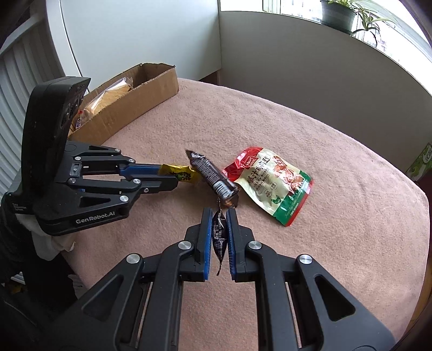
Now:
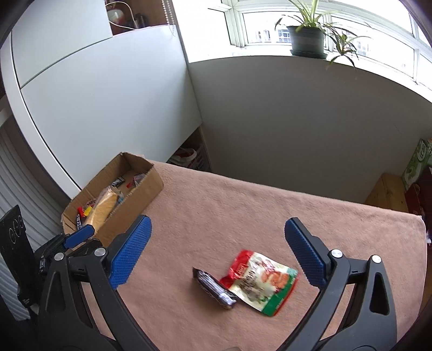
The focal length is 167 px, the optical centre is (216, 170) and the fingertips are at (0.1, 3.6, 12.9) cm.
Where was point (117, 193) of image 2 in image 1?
[130, 86]
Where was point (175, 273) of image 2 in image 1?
[171, 160]
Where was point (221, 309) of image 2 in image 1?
[218, 206]
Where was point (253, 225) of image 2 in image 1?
[266, 128]
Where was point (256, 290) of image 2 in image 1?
[268, 186]
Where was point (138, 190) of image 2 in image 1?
[153, 83]
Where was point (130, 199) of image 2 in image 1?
[144, 88]
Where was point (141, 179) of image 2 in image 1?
[159, 74]
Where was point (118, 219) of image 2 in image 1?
[124, 108]
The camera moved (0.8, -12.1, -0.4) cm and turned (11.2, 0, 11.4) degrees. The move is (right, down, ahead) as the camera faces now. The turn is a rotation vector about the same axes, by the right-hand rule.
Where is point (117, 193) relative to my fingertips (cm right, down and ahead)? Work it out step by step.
In image 1: (130, 86)
Lens distortion: too large to triangulate
Depth by eye: about 29.1 cm
Right of the camera: about -20.0 cm
Down from the camera: about 4.5 cm
From the fingertips = (right, down, depth) - fingertips = (-20.0, 4.5, 29.1) - (0.1, 3.6, 12.9) = (-20.1, 0.9, 16.2) cm
Is that point where the fingertips would close? no
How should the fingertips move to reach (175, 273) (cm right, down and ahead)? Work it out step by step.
In image 1: (171, 160)
Lens distortion: too large to triangulate
Depth by eye: about 22.0 cm
Right of the camera: about -6.6 cm
Down from the camera: about 16.1 cm
From the fingertips = (right, down, depth) - fingertips = (-6.6, 16.1, 22.0) - (0.1, 3.6, 12.9) = (-6.7, 12.5, 9.1) cm
Is that point where the fingertips would close? no
